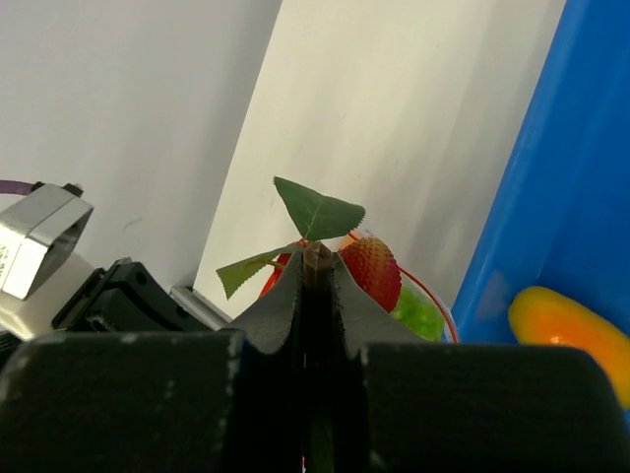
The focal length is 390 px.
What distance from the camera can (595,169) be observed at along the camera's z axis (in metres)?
0.37

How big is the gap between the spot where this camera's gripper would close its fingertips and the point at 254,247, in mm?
508

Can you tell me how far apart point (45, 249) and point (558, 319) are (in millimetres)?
384

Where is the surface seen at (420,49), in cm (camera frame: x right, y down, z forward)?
(13.3, -24.8, 50.3)

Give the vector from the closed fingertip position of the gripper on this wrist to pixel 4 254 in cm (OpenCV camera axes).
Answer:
(-14.7, -0.9, 2.9)

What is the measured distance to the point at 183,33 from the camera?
1.927 feet

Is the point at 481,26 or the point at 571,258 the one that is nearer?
the point at 571,258

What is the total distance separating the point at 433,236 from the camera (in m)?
0.47

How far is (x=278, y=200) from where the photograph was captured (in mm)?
622

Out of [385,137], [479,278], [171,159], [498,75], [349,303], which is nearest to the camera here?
[349,303]

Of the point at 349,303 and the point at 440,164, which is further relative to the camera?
the point at 440,164

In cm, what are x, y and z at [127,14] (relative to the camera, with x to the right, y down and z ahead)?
(-26.6, -31.0, 52.6)

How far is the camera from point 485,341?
1.171 feet

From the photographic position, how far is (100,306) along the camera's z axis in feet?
0.69

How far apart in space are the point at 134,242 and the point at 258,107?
31.7 centimetres

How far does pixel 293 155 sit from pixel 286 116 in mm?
71

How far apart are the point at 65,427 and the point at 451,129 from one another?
494mm

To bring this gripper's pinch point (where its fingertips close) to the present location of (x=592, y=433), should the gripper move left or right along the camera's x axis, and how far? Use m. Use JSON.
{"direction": "right", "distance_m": 0.023}

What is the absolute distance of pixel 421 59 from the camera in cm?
50.0

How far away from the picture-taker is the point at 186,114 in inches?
25.14

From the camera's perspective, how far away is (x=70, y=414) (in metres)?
0.03

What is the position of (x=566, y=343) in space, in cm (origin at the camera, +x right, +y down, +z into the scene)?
(21.4, 9.1, 33.0)

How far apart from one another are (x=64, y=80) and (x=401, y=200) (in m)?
0.47

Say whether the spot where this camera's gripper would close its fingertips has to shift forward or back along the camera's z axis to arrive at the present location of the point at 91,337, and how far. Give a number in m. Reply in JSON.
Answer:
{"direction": "back", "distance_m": 0.114}

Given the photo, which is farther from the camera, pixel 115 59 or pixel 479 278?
pixel 115 59

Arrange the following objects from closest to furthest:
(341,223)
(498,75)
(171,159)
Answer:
(341,223)
(498,75)
(171,159)

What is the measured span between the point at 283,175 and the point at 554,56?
0.40 meters
